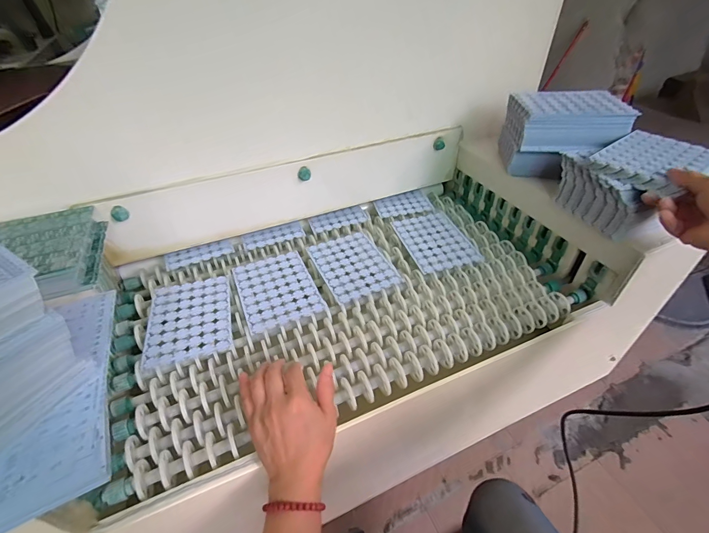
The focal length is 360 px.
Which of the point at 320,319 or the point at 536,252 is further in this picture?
the point at 536,252

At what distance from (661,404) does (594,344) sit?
3.338 feet

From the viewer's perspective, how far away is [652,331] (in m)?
1.607

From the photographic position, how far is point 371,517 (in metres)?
1.093

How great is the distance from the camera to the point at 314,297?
55.3 cm

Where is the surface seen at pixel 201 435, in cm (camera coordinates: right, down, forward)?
(-17.7, 19.5, 41.2)

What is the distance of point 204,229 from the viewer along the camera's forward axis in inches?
27.12

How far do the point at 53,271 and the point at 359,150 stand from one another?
1.693 feet

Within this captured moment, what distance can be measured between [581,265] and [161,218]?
2.361ft

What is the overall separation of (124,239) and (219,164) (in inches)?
8.38

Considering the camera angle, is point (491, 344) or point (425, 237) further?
point (425, 237)

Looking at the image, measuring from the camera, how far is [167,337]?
1.640 ft

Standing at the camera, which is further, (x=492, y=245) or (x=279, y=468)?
(x=492, y=245)

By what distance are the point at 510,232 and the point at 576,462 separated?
1.026m

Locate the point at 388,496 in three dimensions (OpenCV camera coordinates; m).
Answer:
(0.108, 0.725, 1.121)

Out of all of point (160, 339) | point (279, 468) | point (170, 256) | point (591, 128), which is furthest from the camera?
point (170, 256)

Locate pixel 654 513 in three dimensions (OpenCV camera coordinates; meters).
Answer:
(0.936, 0.769, 1.107)

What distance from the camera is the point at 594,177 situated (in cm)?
50.5

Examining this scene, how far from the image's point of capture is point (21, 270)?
0.886ft

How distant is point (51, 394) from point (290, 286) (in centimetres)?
32.5

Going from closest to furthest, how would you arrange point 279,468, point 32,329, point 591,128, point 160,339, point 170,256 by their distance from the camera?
point 32,329 < point 279,468 < point 160,339 < point 591,128 < point 170,256

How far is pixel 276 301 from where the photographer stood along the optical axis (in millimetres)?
551

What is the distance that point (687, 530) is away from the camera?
1064 mm
